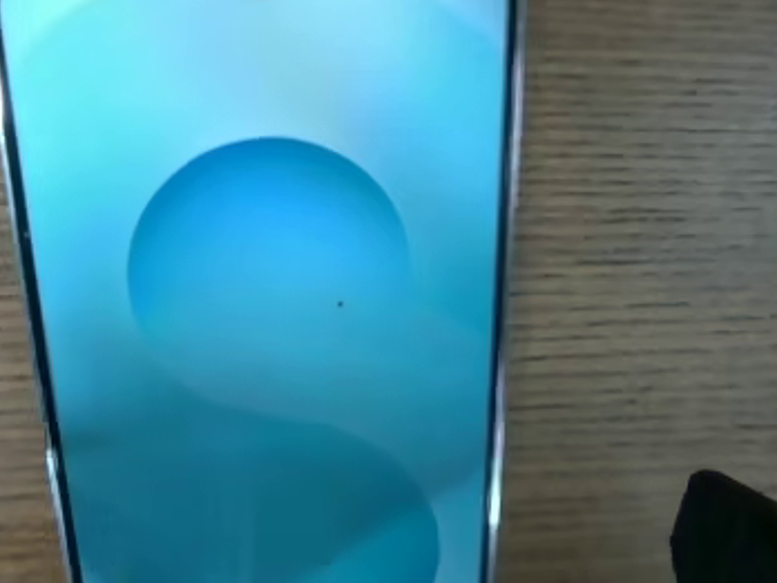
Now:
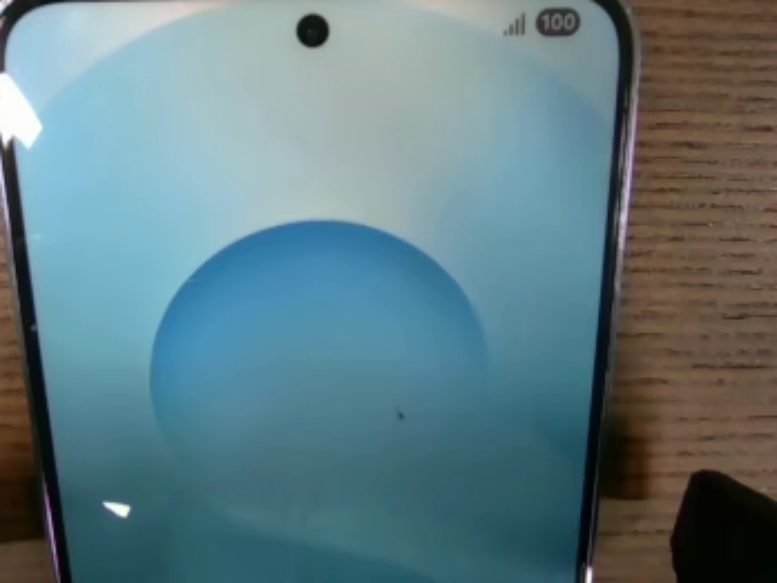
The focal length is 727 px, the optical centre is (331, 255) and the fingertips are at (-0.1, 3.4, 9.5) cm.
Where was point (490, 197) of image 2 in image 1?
[406, 118]
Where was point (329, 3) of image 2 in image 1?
out of view
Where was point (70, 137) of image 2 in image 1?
[55, 67]
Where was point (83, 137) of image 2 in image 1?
[65, 67]
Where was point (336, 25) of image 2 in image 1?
out of view
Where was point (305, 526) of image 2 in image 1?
[260, 401]
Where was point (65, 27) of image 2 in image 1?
out of view
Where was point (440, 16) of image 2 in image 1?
out of view
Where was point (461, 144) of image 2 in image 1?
[381, 73]
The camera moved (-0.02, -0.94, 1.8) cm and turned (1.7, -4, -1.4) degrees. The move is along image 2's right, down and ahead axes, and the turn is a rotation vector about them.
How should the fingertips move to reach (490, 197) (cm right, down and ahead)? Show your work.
In image 1: (406, 118)
Lens distortion: small
Corrected for the turn = (406, 118) rotated by (-1.7, 4, 1.4) degrees = (460, 141)
Parallax in y = 141 - 197 = -56 px
Pixels from centre = 141 - 255 = -114 px
Depth = (focal length * move down - pixels from centre * move ahead) / parallax = (727 * (-0.94) - (-114) * 1.8) / (-56) = (-683.38 - (-205.2)) / (-56) = -478.18 / (-56) = 8.5 cm
Right of the camera = (x - centre x) * depth / focal length = (490 - 331) * 8.5 / 727 = 1.9 cm
Down from the camera = (y - centre y) * depth / focal length = (197 - 255) * 8.5 / 727 = -0.7 cm
Offset = (right, down, depth) - fingertips = (1.9, -0.7, 8.5) - (-0.1, 3.4, 9.5) = (2.0, -4.1, -1.0) cm
Between the fingers? no
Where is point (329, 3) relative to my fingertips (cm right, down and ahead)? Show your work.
In image 1: out of view, so can't triangulate
Depth ~ 7.6 cm
Right of the camera = (x - centre x) * depth / focal length = (329 - 331) * 7.6 / 727 = 0.0 cm
Down from the camera = (y - centre y) * depth / focal length = (3 - 255) * 7.6 / 727 = -2.6 cm
Offset = (right, down, depth) - fingertips = (0.0, -2.6, 7.6) - (-0.1, 3.4, 9.5) = (0.1, -6.0, -1.9) cm
Between the fingers? no
